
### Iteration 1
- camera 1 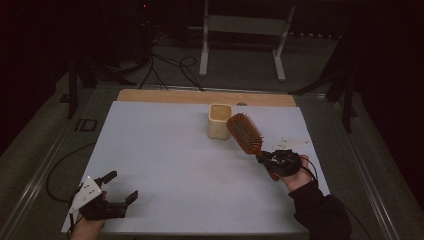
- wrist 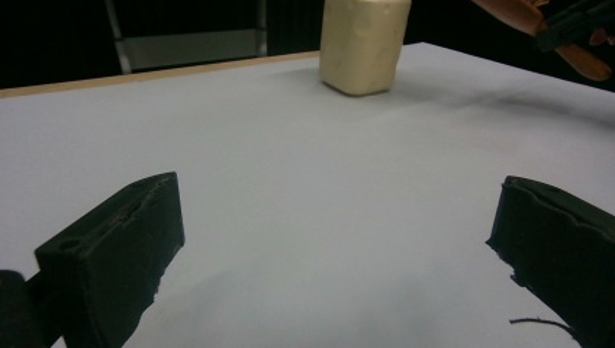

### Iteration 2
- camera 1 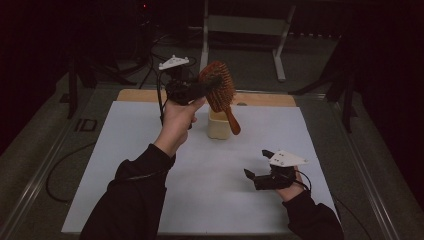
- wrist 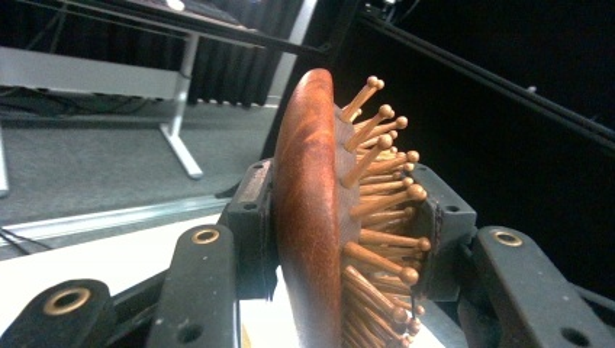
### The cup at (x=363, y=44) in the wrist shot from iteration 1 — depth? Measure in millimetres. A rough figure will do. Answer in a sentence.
The distance from the camera to the cup at (x=363, y=44) in the wrist shot from iteration 1 is 360 millimeters.

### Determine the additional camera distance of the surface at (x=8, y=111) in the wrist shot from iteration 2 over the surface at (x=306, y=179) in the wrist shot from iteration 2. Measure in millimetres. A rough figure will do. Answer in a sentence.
From the camera, the surface at (x=8, y=111) in the wrist shot from iteration 2 is more distant than the surface at (x=306, y=179) in the wrist shot from iteration 2 by 1412 millimeters.

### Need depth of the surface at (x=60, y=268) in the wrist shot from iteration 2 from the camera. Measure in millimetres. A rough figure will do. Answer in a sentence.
The range from the camera to the surface at (x=60, y=268) in the wrist shot from iteration 2 is 385 millimeters.

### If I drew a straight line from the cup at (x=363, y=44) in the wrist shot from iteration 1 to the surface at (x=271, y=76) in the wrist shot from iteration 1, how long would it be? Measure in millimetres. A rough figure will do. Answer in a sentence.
Measured point to point, the cup at (x=363, y=44) in the wrist shot from iteration 1 and the surface at (x=271, y=76) in the wrist shot from iteration 1 are 150 millimeters apart.

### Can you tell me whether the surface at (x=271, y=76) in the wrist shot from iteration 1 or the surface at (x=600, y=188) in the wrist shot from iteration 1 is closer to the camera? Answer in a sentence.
Of the surface at (x=271, y=76) in the wrist shot from iteration 1 and the surface at (x=600, y=188) in the wrist shot from iteration 1, the shallower in depth is the surface at (x=600, y=188) in the wrist shot from iteration 1.

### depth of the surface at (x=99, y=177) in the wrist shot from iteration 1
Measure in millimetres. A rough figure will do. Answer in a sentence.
The surface at (x=99, y=177) in the wrist shot from iteration 1 lies at roughly 236 millimeters from the camera.

